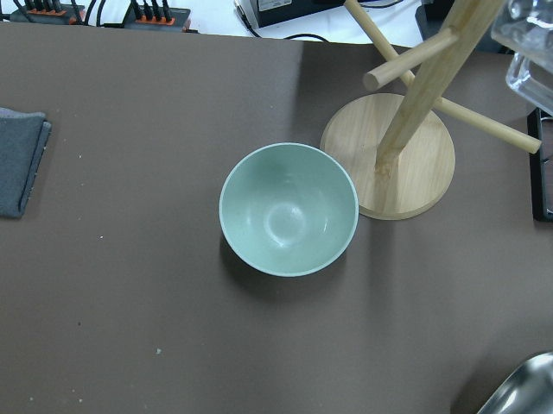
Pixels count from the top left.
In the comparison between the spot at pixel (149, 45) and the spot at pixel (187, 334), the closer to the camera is the spot at pixel (187, 334).
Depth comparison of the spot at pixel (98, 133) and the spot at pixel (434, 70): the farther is the spot at pixel (98, 133).
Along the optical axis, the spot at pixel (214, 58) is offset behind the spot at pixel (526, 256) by 7.4 cm.
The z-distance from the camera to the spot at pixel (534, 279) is 42.1 cm.
